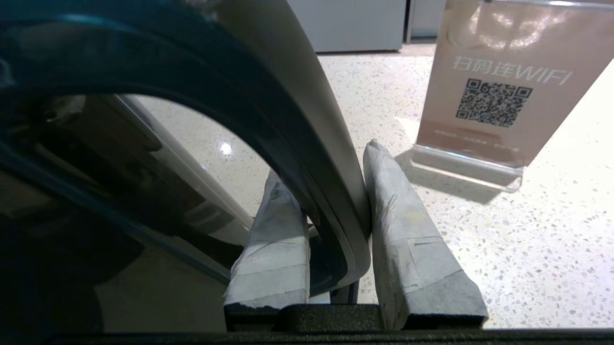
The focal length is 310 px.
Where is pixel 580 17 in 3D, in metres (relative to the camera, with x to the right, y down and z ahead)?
(0.151, -0.088, 0.169)

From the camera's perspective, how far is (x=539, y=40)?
0.184m

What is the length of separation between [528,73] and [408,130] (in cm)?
12.2

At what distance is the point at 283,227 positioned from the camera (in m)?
0.088

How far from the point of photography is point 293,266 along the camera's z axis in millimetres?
78

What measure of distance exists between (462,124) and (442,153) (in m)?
0.039

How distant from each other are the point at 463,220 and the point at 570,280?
0.261 ft

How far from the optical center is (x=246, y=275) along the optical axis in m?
0.075

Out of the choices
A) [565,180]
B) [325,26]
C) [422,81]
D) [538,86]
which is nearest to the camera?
[538,86]

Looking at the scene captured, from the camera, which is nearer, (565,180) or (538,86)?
(538,86)

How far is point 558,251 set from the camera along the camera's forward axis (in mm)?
230

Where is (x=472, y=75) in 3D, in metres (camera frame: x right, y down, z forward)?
(0.117, -0.070, 0.217)

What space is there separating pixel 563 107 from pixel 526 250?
4.25 inches

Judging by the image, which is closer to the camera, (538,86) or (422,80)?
(538,86)

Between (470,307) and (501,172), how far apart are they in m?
0.247

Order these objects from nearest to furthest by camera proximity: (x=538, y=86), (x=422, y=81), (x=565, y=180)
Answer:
1. (x=538, y=86)
2. (x=565, y=180)
3. (x=422, y=81)

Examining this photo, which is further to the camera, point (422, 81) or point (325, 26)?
point (325, 26)

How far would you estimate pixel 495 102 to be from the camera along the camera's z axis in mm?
225

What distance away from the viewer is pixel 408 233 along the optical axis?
8.4cm

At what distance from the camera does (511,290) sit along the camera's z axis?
220 mm

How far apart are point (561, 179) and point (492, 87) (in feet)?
0.373

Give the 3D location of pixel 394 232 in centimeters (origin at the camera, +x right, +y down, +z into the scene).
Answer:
(2.3, 1.6, 8.4)

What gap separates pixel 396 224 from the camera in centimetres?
8.7
